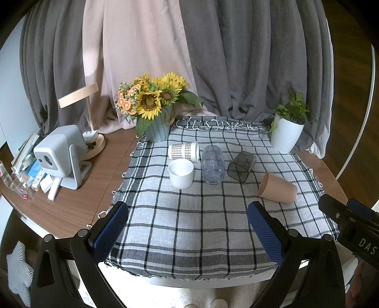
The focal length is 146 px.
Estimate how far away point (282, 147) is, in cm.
53.5
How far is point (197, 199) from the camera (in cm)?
38.1
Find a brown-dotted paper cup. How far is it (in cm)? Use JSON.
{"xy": [183, 150], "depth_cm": 46.1}
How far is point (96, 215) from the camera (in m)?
0.33
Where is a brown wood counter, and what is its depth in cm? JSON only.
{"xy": [94, 180], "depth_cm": 43.1}
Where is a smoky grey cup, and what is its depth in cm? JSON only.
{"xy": [241, 166], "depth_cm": 40.0}
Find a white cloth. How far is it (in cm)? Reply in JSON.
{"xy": [189, 217], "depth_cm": 33.7}
